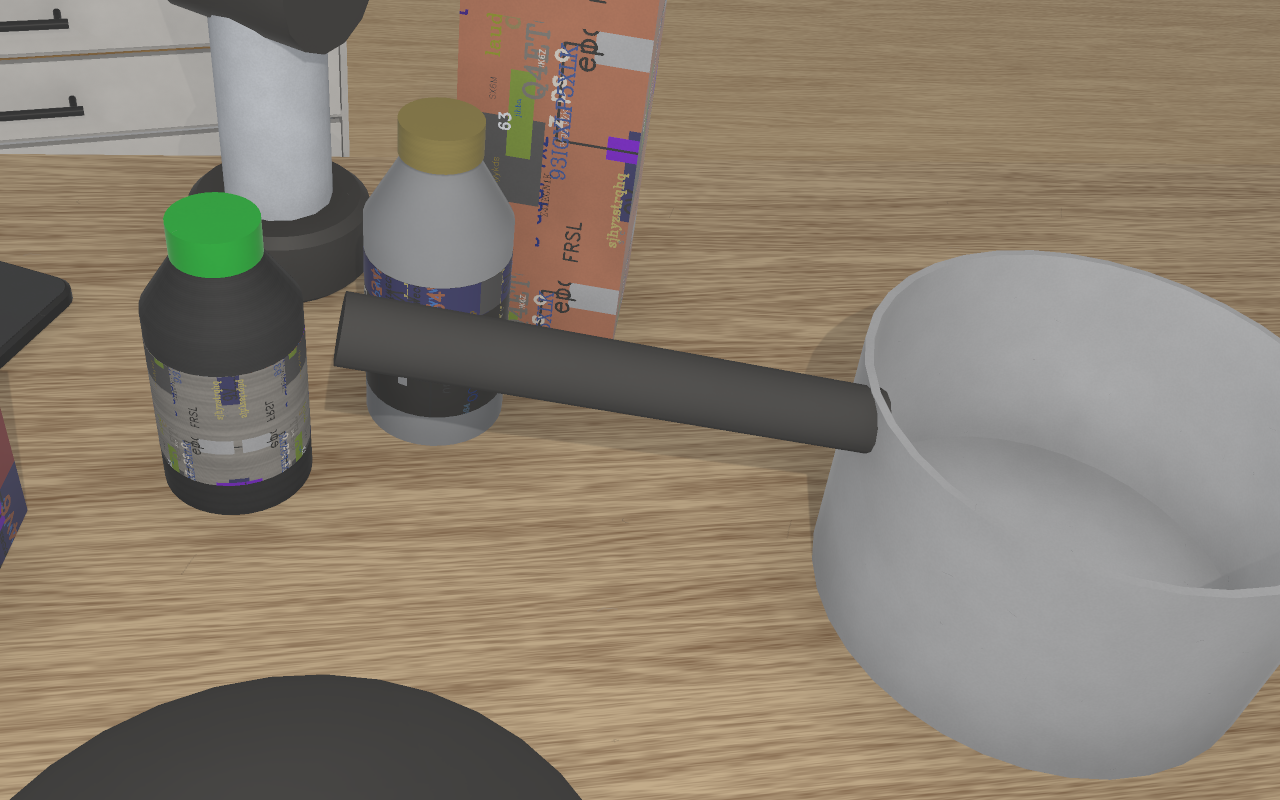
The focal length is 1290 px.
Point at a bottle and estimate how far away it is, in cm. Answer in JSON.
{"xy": [226, 360], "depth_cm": 42.0}
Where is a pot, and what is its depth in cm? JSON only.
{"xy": [1031, 431], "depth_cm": 54.0}
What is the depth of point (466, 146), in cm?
43.6
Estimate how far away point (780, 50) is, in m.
2.419
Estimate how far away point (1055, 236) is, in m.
0.683
